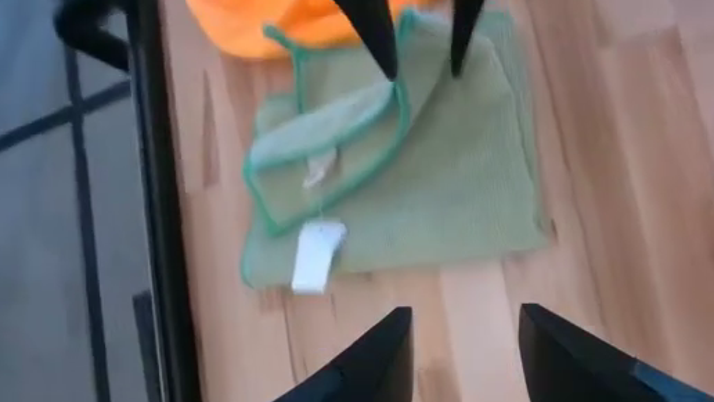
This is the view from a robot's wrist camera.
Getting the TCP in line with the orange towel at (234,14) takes 16.7 cm to the left and 11.1 cm up.
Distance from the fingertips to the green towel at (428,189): 21.4 cm.
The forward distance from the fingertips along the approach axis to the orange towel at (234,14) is 31.4 cm.
